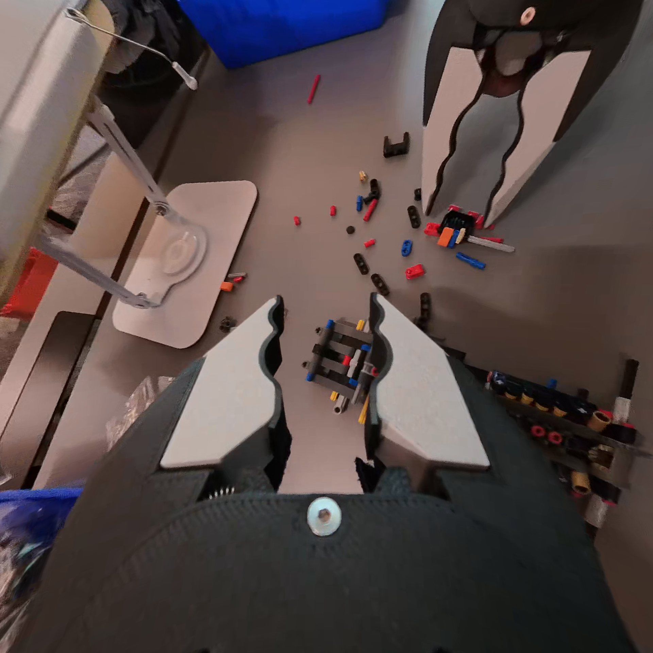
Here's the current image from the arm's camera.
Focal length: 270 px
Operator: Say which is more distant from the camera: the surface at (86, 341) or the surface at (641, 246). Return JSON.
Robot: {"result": "surface at (86, 341)"}
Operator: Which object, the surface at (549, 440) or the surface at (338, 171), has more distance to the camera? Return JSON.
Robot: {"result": "surface at (338, 171)"}
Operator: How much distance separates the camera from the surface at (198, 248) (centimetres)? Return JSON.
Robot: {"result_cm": 34.0}
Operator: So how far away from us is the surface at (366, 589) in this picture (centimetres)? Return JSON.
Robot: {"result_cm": 4.1}
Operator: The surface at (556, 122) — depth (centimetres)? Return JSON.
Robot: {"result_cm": 16.5}
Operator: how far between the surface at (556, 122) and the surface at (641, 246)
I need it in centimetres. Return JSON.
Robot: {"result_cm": 10.7}
